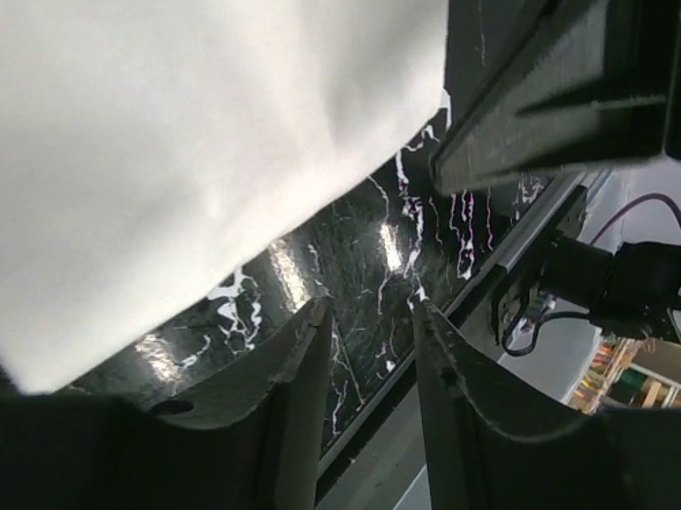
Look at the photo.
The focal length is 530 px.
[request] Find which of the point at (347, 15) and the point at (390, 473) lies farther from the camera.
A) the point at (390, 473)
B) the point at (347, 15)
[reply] A
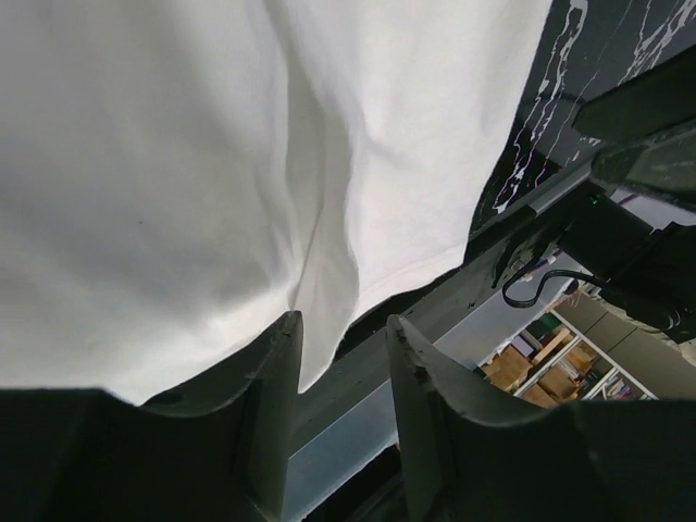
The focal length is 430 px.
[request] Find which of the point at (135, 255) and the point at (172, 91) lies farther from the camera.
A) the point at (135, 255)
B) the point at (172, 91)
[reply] A
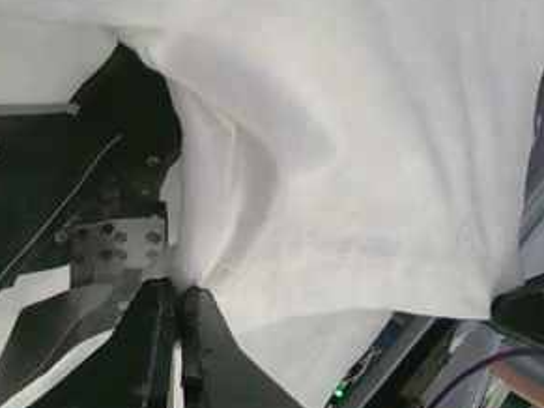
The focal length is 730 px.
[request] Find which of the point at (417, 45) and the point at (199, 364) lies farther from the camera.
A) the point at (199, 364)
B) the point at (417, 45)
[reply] B
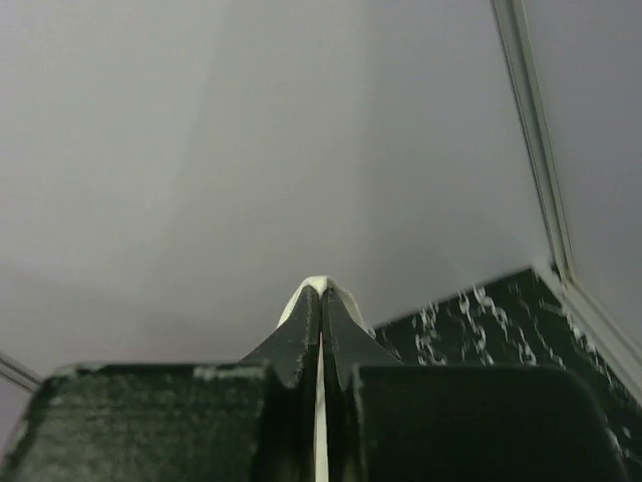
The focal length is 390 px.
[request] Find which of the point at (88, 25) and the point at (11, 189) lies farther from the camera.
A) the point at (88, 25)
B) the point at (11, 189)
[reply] B
